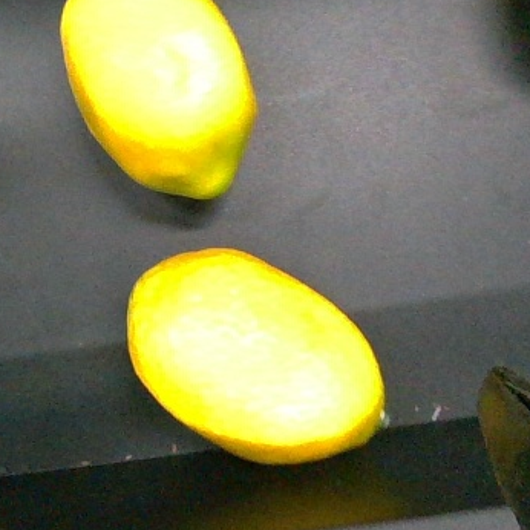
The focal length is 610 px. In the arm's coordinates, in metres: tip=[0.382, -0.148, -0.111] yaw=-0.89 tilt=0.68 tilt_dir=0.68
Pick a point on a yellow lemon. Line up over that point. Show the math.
Yellow lemon: at (255, 356)
Spot straight below the gripper: (203, 367)
Error right in the picture ≈ 0.014 m
Error up in the picture ≈ 0.003 m
Picture right, in the arm's axes = (cos(yaw), sin(yaw)) = (cos(-0.89), sin(-0.89)) = (0.629, -0.777)
Picture up, in the arm's axes = (-sin(yaw), cos(yaw)) = (0.777, 0.629)
Move = error right × picture right + error up × picture up = 0.014 × (0.629, -0.777) + 0.003 × (0.777, 0.629) = (0.011, -0.009) m
New position = tip + move = (0.382, -0.148) + (0.011, -0.009) = (0.393, -0.157) m
Length of the move = √(0.011² + (-0.009)²) = 0.014 m
Already lined up (within 0.02 m)? 0.014 < 0.02, so yes
